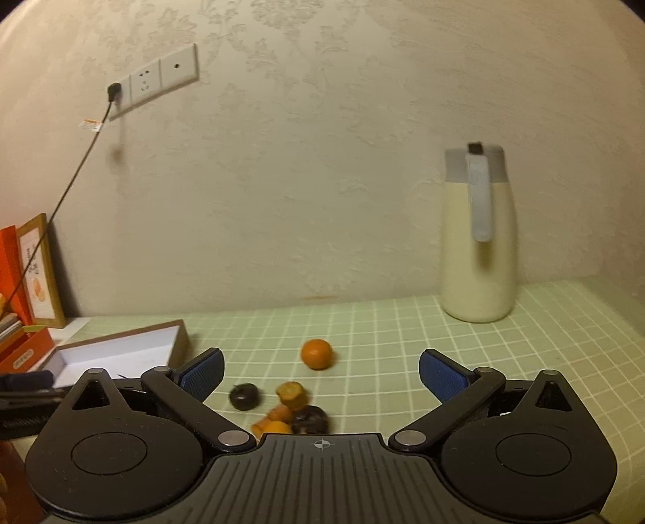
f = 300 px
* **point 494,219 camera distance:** 0.36 metres.
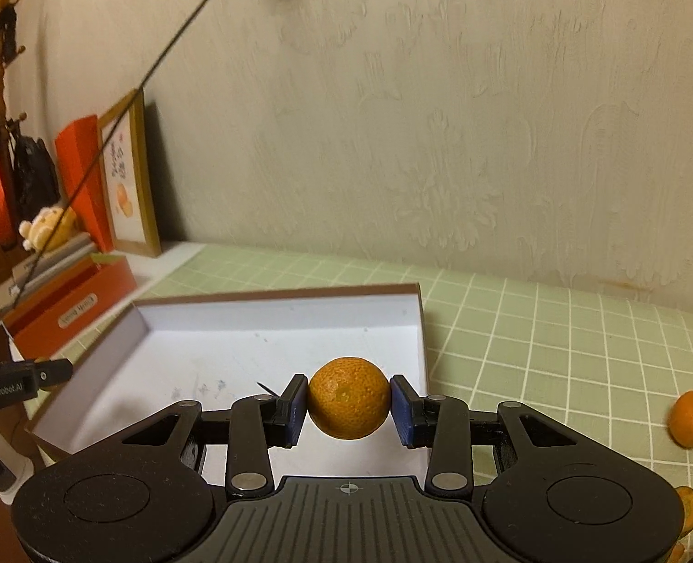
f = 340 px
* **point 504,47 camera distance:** 0.26 metres.
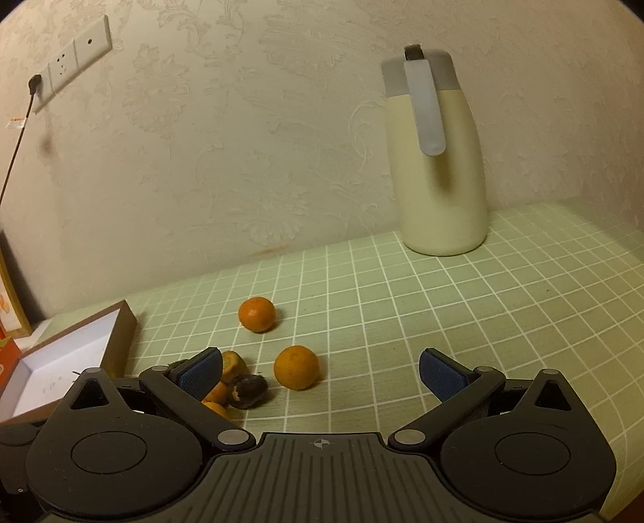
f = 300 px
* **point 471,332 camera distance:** 0.26 metres.
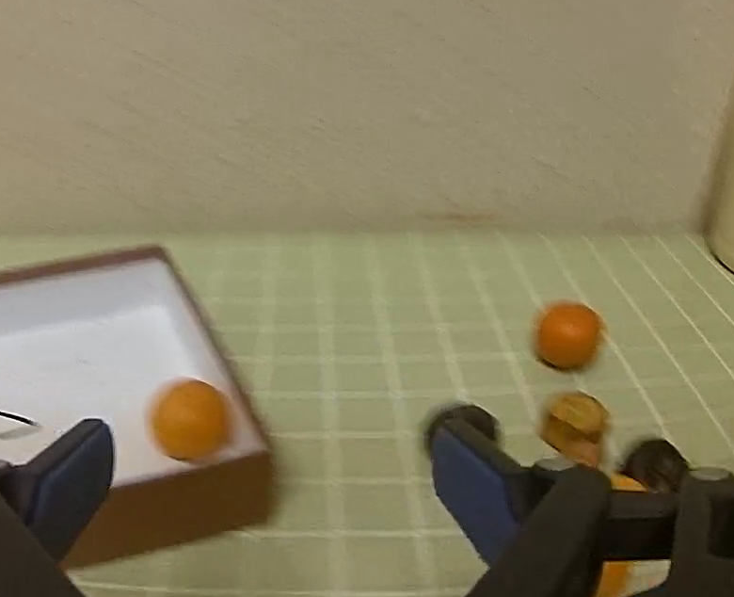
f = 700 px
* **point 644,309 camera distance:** 0.49 metres.
